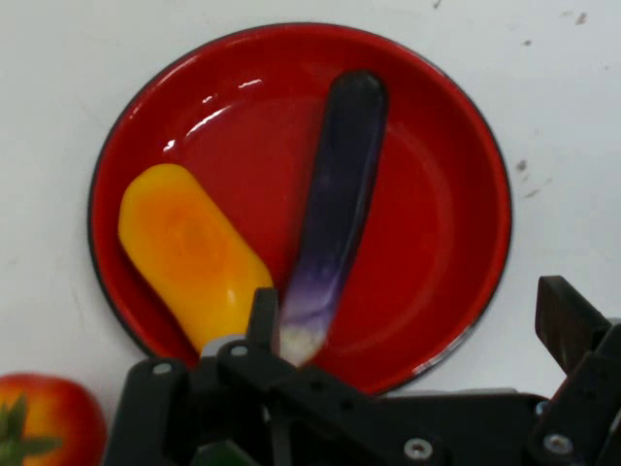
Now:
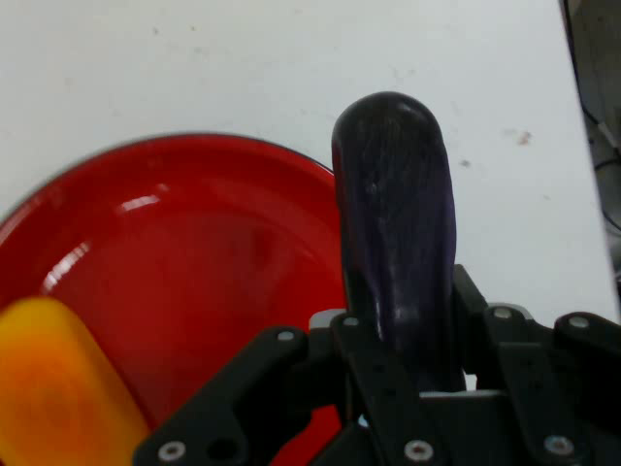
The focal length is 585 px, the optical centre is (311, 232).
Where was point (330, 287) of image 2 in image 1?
[410, 153]
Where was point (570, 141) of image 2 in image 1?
out of view
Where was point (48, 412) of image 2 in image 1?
[187, 243]
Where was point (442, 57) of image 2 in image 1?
out of view
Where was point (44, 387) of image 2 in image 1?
[182, 225]
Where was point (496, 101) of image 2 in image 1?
out of view
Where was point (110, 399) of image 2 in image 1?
[234, 238]
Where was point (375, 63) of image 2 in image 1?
out of view
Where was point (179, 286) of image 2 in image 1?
[279, 159]
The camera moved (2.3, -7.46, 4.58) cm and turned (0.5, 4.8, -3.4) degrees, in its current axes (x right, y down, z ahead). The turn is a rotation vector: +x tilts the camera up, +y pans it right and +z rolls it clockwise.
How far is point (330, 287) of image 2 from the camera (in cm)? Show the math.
In image 1: (410, 153)
Lens distortion: small
Without the rotation = (410, 153) rotated by (-0.5, -4.8, 3.4) degrees = (364, 164)
Disparity in y = 164 - 287 = -123 px
Pixels from centre = 164 - 232 = -68 px
Depth = (focal length * move down - pixels from centre * move ahead) / disparity = (585 * (-7.46) - (-68) * 4.58) / (-123) = (-4364.1 - (-311.44)) / (-123) = -4052.66 / (-123) = 32.9 cm
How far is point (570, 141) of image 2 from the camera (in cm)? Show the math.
In image 1: out of view, so can't triangulate
Depth by eye ≈ 38.7 cm
